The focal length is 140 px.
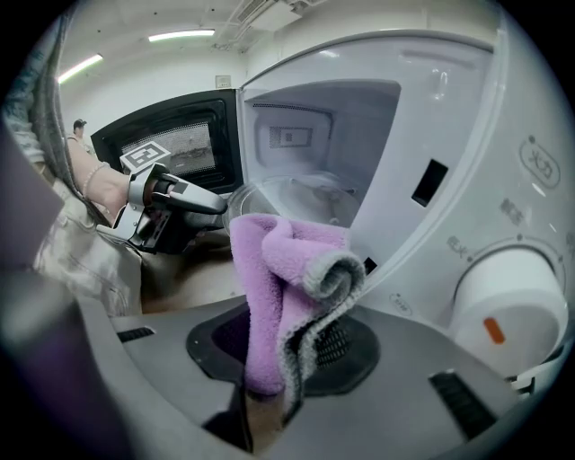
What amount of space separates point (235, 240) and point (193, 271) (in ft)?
0.523

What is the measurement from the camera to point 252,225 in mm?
110

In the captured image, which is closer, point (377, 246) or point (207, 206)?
point (377, 246)

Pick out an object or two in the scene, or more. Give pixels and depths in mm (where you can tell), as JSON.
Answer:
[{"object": "microwave door", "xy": [171, 143]}, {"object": "glass turntable plate", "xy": [282, 192]}, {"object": "purple cloth", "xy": [269, 269], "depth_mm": 83}, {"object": "control knob", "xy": [508, 310]}]

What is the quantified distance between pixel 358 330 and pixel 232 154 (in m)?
0.350

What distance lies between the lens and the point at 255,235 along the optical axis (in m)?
0.104

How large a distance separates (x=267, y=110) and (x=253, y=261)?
31.4 cm

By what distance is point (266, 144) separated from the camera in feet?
1.017

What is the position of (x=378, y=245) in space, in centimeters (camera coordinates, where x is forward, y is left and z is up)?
(8.6, -6.4, -1.2)

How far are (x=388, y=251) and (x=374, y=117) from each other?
32.8 centimetres

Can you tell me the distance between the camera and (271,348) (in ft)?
0.234

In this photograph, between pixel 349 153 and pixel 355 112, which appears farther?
pixel 349 153

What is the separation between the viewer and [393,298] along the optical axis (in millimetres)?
53

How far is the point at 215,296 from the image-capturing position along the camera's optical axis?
0.564ft

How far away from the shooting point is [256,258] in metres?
0.092

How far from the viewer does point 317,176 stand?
383 millimetres

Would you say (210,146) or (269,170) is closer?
(210,146)

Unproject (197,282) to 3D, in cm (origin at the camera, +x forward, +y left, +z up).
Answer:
(18.3, 14.2, -8.5)
